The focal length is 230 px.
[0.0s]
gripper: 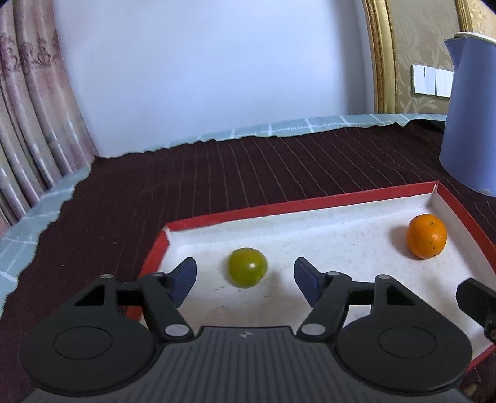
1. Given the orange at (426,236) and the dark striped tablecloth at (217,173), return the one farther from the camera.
The dark striped tablecloth.
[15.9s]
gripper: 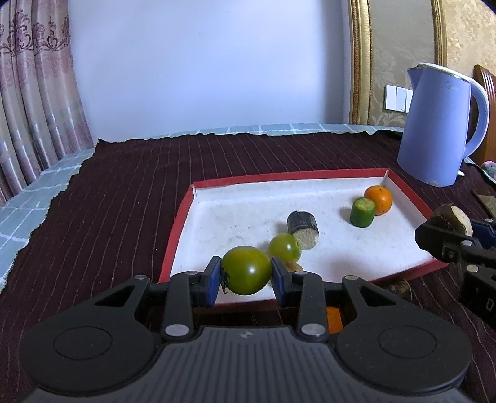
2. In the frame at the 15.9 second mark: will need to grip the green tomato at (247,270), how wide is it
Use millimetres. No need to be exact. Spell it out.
Twenty-seven millimetres.
